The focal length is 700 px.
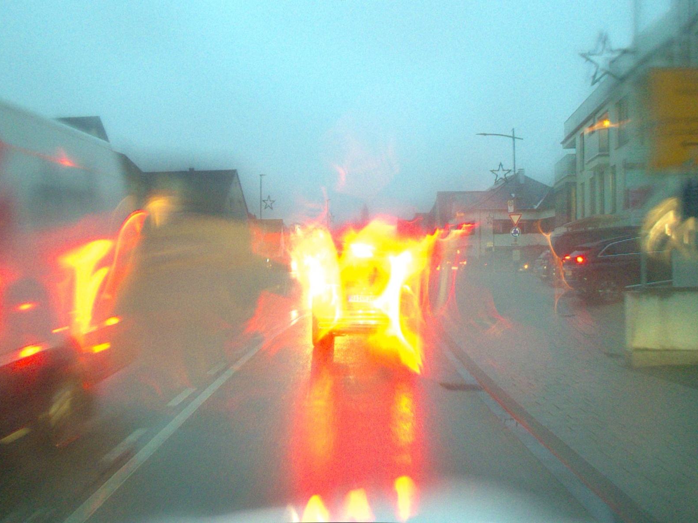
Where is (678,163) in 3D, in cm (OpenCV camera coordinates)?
(467, -133, 1005)

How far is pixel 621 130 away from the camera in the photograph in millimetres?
10278

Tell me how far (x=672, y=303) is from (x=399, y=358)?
13.0 ft

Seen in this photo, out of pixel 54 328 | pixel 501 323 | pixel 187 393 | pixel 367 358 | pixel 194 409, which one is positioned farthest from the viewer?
pixel 501 323

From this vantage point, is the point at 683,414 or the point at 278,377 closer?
the point at 683,414

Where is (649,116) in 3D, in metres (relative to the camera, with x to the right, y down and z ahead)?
(4.31, -1.99, 10.15)

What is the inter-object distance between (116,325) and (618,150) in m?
7.32

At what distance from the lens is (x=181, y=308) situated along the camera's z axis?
18.8 m

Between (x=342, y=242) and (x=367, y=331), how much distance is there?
55.4 inches

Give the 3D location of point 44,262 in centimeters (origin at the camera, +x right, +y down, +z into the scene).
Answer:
(-220, 1, 507)

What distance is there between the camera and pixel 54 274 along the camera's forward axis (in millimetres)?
5206

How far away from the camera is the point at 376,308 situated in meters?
11.3

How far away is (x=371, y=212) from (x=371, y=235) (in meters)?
0.38

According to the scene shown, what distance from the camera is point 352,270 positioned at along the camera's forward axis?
11.4 meters

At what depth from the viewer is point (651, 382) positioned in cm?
815

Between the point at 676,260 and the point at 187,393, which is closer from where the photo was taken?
the point at 187,393

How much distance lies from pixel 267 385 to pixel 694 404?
15.3 feet

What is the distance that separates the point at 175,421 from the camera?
6579mm

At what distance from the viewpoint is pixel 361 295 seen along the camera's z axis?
11374 mm

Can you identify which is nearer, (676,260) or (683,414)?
(683,414)

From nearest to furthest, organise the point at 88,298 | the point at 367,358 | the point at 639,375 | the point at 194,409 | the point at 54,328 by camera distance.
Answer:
1. the point at 54,328
2. the point at 88,298
3. the point at 194,409
4. the point at 639,375
5. the point at 367,358

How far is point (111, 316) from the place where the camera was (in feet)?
20.8

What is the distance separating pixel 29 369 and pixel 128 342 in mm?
2110
